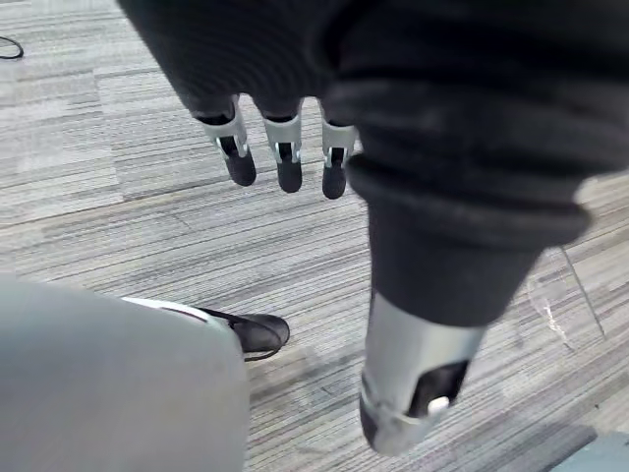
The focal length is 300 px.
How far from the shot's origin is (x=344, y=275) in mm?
568

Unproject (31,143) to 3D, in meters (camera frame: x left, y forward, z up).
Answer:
(0.502, 0.516, 0.180)

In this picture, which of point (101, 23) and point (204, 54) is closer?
point (204, 54)

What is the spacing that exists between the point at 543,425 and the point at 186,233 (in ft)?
2.529

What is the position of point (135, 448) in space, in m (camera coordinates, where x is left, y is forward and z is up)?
(0.082, 0.133, -0.091)

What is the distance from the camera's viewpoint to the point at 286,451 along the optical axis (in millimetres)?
481

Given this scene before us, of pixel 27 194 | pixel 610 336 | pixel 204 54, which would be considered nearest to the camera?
pixel 204 54

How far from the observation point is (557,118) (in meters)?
0.041

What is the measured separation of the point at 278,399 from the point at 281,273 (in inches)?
8.33

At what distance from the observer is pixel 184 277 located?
0.515m

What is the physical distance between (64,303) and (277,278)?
0.414 metres

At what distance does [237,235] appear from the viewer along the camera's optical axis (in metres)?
0.547

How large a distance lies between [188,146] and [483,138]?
61.5cm

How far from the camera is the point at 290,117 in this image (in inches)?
5.31

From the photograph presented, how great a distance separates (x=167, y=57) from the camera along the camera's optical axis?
0.068m

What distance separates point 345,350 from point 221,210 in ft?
1.126

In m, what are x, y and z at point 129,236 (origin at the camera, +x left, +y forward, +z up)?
(0.328, 0.513, 0.016)

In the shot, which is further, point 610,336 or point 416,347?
point 610,336

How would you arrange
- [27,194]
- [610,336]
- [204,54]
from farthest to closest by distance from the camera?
[610,336] → [27,194] → [204,54]

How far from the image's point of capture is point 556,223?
0.165ft

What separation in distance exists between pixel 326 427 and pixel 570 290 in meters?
0.604

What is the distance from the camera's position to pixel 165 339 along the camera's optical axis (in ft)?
0.538
